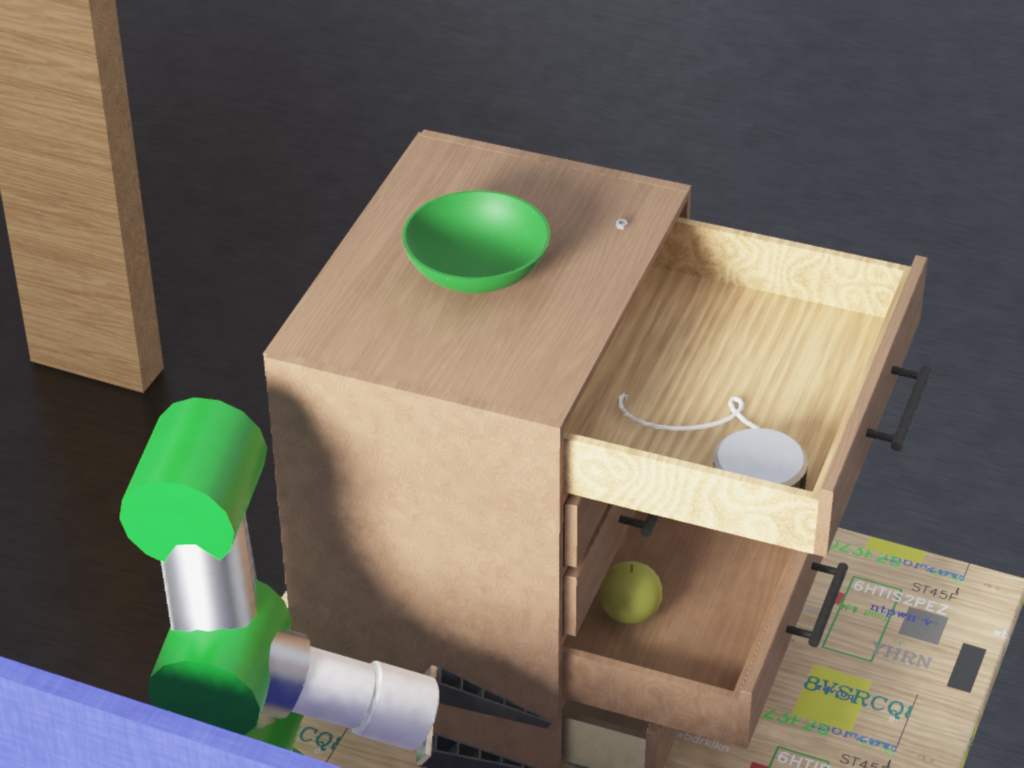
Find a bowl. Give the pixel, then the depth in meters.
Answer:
(476, 240), 2.365 meters

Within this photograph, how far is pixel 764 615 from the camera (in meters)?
2.498

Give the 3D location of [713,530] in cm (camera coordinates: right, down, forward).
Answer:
(21.2, 15.4, 259.3)

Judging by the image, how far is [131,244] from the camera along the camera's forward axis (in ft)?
12.573

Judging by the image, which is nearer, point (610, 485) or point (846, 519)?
point (610, 485)

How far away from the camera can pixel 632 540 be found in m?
2.582

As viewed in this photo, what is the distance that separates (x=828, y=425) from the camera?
2300mm

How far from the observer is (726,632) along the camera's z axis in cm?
248.0

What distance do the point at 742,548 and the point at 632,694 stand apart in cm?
26.3

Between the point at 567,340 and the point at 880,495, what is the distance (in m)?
1.649

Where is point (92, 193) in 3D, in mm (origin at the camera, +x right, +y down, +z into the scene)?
(-642, -291, 3761)

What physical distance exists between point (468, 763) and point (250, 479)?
0.338 meters

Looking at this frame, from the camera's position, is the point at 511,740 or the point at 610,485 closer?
the point at 610,485

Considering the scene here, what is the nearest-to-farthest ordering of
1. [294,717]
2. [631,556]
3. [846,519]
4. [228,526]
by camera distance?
[228,526], [294,717], [631,556], [846,519]

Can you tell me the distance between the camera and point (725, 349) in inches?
93.92

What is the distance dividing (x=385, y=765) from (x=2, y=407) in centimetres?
168.5

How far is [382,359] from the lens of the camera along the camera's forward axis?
2.239 metres

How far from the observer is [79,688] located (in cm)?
201.9
